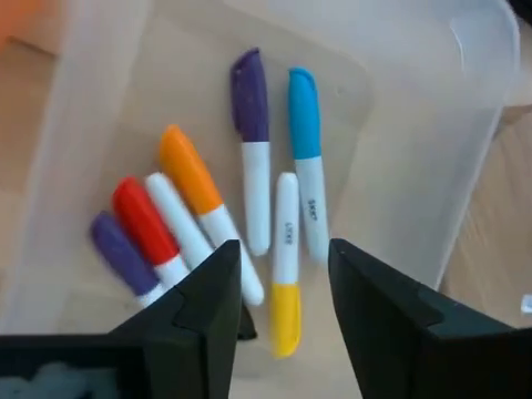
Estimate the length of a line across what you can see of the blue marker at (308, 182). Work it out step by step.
Physical span ≈ 8.8 cm
Edges: (300, 68), (315, 261)
Apparent span = sqrt((315 - 300)^2 + (261 - 68)^2) = 194 px
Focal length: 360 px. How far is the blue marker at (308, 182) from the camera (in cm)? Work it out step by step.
Depth = focal length * physical span / apparent span = 360 * 8.8 / 194 = 16.3 cm
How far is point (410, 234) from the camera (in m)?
0.19
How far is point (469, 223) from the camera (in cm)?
16.5
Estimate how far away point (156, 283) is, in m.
0.15
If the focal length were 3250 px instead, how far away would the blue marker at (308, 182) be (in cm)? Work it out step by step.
Depth = focal length * physical span / apparent span = 3250 * 8.8 / 194 = 147.4 cm
